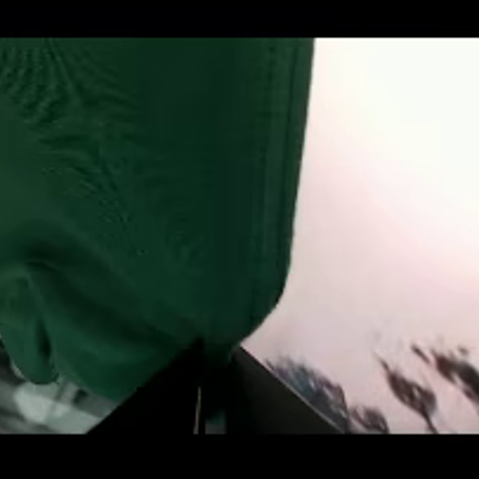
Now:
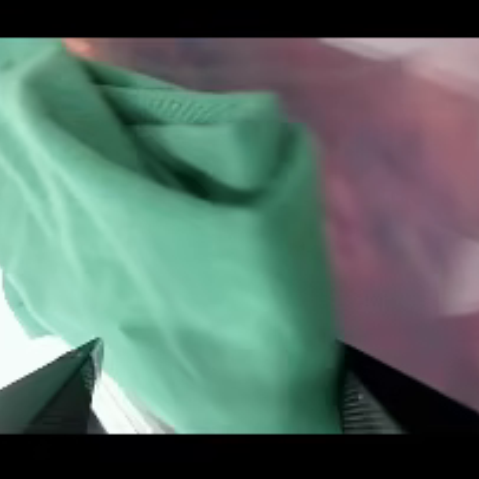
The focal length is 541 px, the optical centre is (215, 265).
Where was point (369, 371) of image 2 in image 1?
on the gripper
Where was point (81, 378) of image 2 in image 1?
on the gripper
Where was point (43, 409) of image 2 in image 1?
on the gripper
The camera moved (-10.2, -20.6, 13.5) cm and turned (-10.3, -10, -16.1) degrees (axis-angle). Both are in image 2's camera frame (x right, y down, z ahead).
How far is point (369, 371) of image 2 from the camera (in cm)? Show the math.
Match in image 1: it moves with the camera, so can't triangulate
Depth ~ 15.9 cm
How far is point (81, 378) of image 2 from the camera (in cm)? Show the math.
Match in image 1: it moves with the camera, so can't triangulate
Depth ~ 17.3 cm
